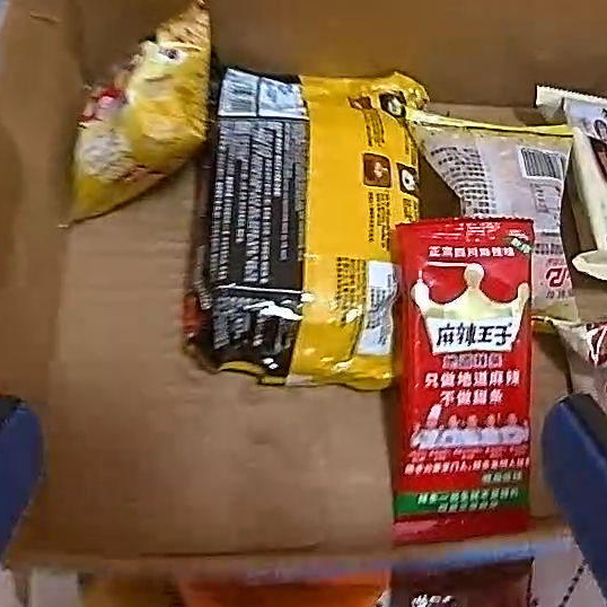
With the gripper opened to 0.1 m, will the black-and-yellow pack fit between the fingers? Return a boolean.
true
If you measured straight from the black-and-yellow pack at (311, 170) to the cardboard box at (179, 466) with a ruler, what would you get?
My estimate is 0.130 m.
